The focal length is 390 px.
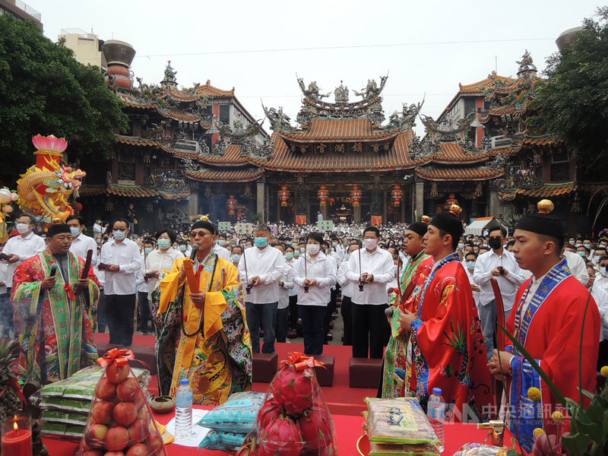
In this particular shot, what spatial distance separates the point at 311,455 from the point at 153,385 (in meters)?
3.72

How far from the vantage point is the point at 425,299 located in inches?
108

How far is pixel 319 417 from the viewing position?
4.69 feet

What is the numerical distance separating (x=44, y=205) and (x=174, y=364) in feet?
25.5

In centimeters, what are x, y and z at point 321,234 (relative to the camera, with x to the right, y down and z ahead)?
(28, 11, 628)

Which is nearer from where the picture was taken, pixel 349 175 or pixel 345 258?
pixel 345 258

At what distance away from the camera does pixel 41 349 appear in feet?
11.1

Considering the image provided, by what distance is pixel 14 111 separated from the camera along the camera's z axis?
1338 centimetres

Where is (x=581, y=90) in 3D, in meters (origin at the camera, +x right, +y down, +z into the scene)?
(8.44, -4.20, 11.75)

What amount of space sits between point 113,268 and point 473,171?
2072cm

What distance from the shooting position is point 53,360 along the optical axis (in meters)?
3.41

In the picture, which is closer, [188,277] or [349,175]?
[188,277]

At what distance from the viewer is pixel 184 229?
2114cm

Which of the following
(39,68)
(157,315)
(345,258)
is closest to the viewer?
(157,315)

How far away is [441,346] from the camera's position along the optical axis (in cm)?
252

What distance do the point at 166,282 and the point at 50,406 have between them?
150cm

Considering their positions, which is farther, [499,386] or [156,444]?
[499,386]

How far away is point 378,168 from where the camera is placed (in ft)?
72.1

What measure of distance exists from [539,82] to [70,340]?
1936 centimetres

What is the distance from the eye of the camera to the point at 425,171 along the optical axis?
21891mm

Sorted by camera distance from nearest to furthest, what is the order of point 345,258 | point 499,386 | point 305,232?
point 499,386
point 345,258
point 305,232

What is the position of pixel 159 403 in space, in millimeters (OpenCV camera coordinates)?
(-799, 967, 2129)

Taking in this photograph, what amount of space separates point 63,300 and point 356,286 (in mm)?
3543
